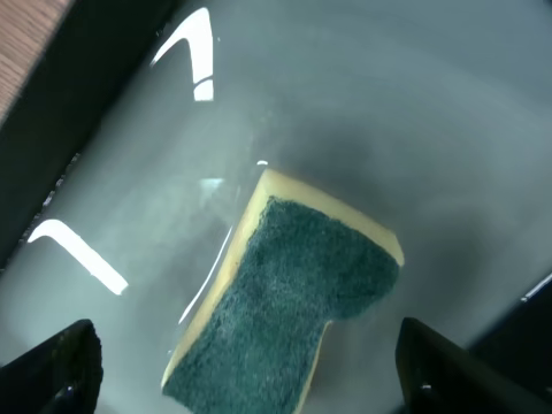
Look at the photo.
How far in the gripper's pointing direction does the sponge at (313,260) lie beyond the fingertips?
29 mm.
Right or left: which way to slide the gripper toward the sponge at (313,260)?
Right.
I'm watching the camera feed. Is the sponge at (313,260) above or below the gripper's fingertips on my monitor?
Above.
